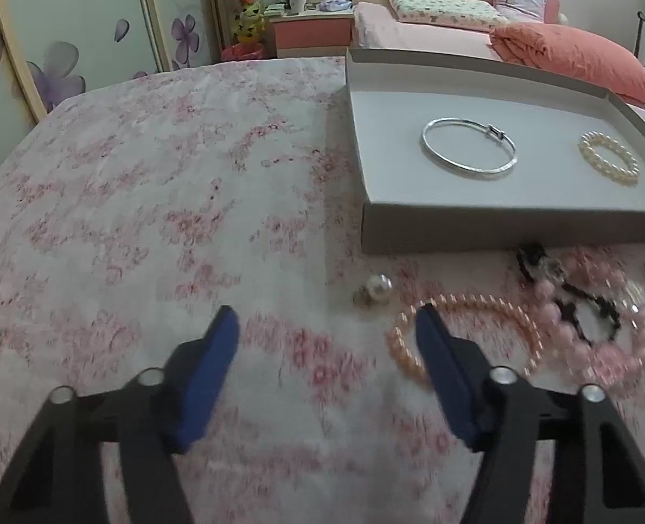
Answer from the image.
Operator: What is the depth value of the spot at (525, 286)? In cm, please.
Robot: 14.8 centimetres
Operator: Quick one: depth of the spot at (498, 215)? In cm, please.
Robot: 13.6 centimetres
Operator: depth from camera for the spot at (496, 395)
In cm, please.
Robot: 7.0 centimetres
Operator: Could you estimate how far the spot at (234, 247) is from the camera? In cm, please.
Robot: 17.0 centimetres
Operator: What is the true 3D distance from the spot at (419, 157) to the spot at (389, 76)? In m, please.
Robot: 0.116 metres
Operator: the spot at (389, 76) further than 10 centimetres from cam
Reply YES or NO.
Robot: YES
